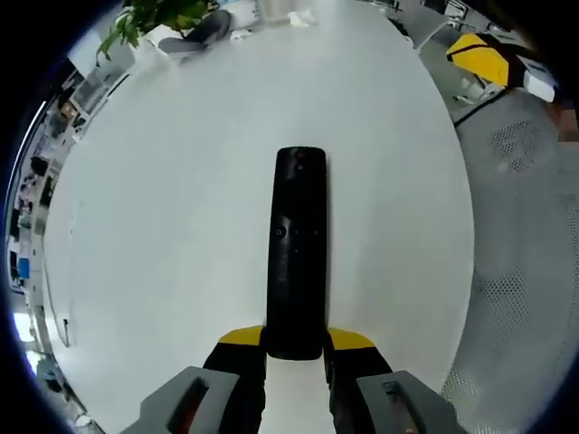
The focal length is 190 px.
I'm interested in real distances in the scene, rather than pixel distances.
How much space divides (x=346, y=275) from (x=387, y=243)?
39mm

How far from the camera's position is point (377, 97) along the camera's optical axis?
0.528 feet

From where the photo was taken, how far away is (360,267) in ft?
0.421

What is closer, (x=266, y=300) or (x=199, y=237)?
(x=266, y=300)

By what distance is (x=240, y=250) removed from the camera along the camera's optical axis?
135 millimetres

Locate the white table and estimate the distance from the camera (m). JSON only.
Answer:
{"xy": [163, 226], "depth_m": 0.143}

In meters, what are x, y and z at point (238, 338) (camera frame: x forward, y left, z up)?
(0.084, 0.031, -0.054)

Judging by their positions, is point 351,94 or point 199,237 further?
point 351,94

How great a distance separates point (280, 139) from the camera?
5.99 inches

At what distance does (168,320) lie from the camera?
126mm

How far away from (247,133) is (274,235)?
107 mm

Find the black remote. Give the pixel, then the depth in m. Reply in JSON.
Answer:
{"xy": [298, 253], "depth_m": 0.114}

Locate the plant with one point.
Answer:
(154, 16)

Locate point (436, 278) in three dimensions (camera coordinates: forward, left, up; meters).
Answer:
(0.123, -0.110, -0.036)

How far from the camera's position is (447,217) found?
0.132 m

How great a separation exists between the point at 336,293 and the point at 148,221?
7.18 inches

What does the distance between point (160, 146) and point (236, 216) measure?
0.481ft

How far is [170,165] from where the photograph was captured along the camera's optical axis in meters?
0.155

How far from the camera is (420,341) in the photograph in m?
0.113

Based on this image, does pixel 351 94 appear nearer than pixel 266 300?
No
